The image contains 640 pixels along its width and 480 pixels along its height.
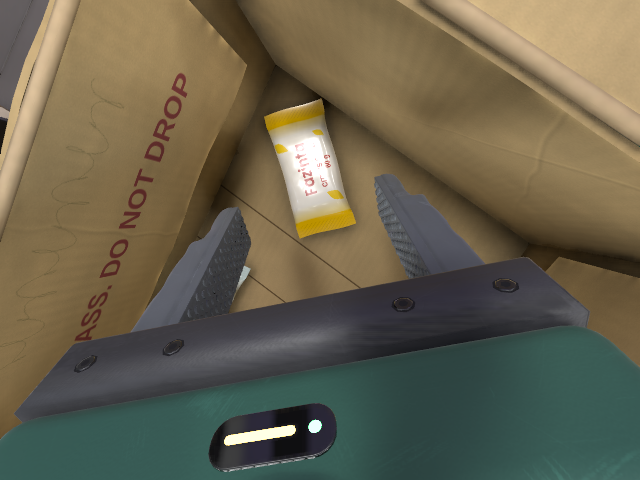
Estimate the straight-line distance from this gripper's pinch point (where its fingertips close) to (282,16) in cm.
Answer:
11.6

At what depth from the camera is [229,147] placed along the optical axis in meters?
0.309

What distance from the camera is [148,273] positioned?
0.256m

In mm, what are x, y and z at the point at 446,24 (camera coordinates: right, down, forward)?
(43, -74, 113)

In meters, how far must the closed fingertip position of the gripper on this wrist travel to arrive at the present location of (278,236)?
0.148

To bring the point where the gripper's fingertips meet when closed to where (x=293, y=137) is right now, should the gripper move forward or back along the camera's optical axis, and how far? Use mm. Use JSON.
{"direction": "forward", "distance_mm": 112}

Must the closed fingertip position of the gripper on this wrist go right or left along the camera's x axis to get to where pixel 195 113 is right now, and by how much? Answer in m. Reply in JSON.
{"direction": "left", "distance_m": 0.078}

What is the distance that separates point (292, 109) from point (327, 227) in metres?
0.113

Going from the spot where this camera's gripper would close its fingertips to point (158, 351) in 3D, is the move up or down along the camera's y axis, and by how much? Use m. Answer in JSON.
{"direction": "down", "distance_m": 0.040}

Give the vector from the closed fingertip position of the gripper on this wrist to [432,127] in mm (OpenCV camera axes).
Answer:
(74, -52, 16)

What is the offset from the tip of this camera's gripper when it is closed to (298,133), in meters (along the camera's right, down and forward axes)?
(-0.014, -0.079, 0.111)

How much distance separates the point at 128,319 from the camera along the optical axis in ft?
0.854

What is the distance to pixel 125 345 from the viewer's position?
7.6cm

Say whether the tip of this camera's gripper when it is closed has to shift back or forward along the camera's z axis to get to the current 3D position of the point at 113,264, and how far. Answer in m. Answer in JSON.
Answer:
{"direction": "forward", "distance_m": 0.031}

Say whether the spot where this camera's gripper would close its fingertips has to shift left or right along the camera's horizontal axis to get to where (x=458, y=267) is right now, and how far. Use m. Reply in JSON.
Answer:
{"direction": "right", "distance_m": 0.044}

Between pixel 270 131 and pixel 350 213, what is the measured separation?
106 mm

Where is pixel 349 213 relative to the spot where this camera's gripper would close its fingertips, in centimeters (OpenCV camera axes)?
(3.3, -0.8, 12.1)

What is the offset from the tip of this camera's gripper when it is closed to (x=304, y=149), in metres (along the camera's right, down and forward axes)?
(-0.008, -0.065, 0.111)

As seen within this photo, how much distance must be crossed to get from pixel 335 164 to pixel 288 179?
4.5 centimetres

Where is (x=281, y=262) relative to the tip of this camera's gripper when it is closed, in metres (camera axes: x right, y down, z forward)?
(-0.033, 0.039, 0.146)
